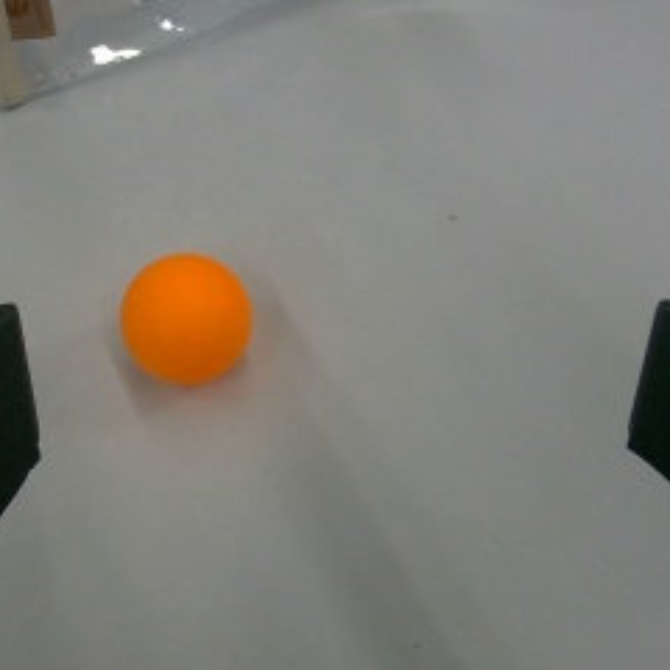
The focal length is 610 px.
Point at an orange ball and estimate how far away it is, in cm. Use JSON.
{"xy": [185, 302], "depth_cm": 17.3}
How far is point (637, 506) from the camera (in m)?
0.180
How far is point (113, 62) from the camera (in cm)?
27.6
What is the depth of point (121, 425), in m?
0.190
